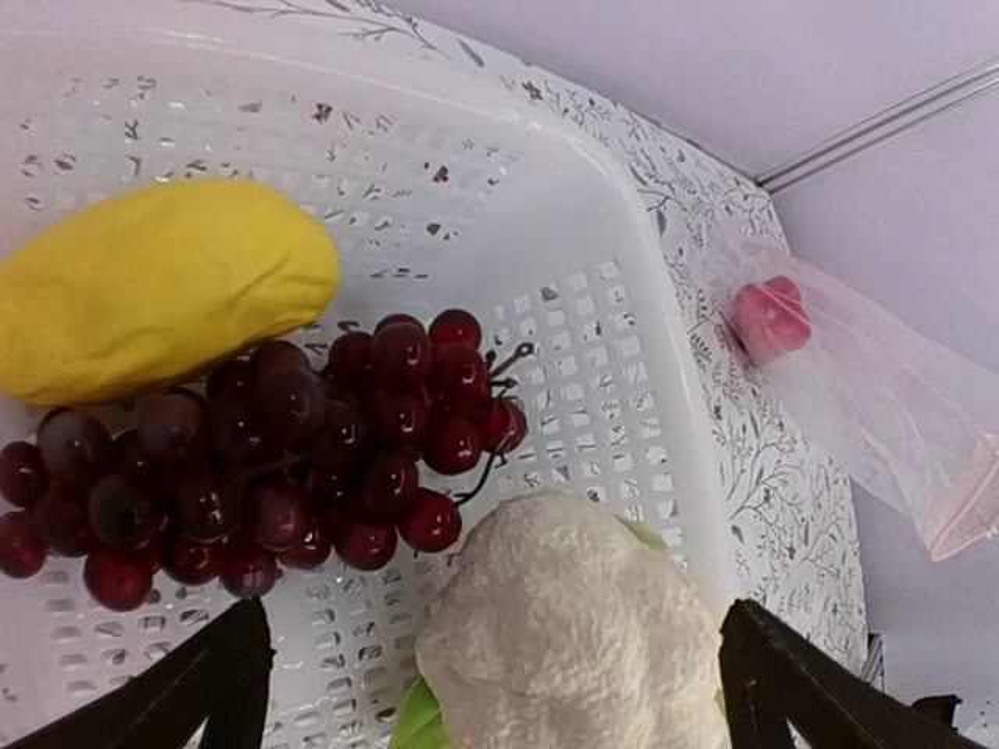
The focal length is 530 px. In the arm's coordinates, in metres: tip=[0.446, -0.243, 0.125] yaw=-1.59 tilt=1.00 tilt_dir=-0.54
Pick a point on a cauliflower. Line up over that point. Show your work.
Cauliflower: at (567, 638)
Going straight down, the gripper lands at: (310, 594)
Offset right in the image: about 0.036 m
Offset up in the image: about -0.006 m
Image right, in the arm's axes = (cos(yaw), sin(yaw)) = (cos(-1.59), sin(-1.59)) = (-0.019, -1.000)
Image up, in the arm's axes = (-sin(yaw), cos(yaw)) = (1.000, -0.019)
Move = offset right * image right + offset up * image up = 0.036 * (-0.019, -1.000) + (-0.006) * (1.000, -0.019) = (-0.007, -0.036) m
New position = tip + move = (0.446, -0.243) + (-0.007, -0.036) = (0.439, -0.279) m
Distance to move = sqrt((-0.007)^2 + (-0.036)^2) = 0.037 m
Lined up already (within 0.02 m)? 0.037 >= 0.02, so no
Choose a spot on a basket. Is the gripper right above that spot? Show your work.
Basket: at (459, 198)
Going straight down, the gripper lands at: (310, 594)
Offset right in the image: about 0.025 m
Offset up in the image: about 0.151 m
Image right, in the arm's axes = (cos(yaw), sin(yaw)) = (cos(-1.59), sin(-1.59)) = (-0.019, -1.000)
Image up, in the arm's axes = (-sin(yaw), cos(yaw)) = (1.000, -0.019)
Move = offset right * image right + offset up * image up = 0.025 * (-0.019, -1.000) + 0.151 * (1.000, -0.019) = (0.151, -0.028) m
New position = tip + move = (0.446, -0.243) + (0.151, -0.028) = (0.597, -0.271) m
Distance to move = sqrt(0.151^2 + (-0.028)^2) = 0.154 m
Lined up (within 0.02 m)? 0.154 >= 0.02, so no
